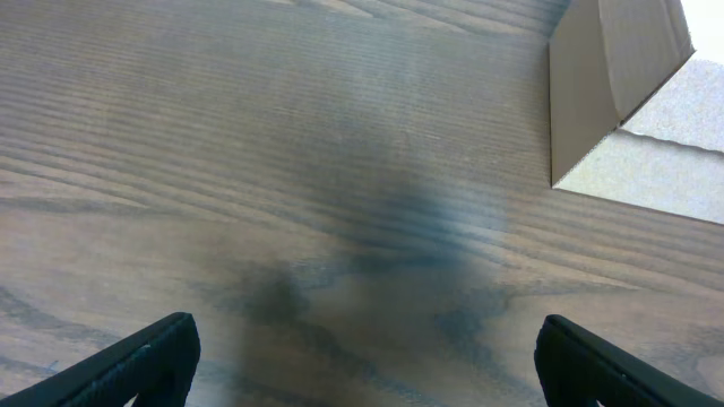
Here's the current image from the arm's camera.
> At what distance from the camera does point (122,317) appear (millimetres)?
172
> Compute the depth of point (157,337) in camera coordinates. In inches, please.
3.1
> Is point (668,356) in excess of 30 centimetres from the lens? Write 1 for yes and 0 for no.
0
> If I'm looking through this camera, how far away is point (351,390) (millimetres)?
165
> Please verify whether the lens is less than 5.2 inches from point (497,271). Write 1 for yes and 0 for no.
0
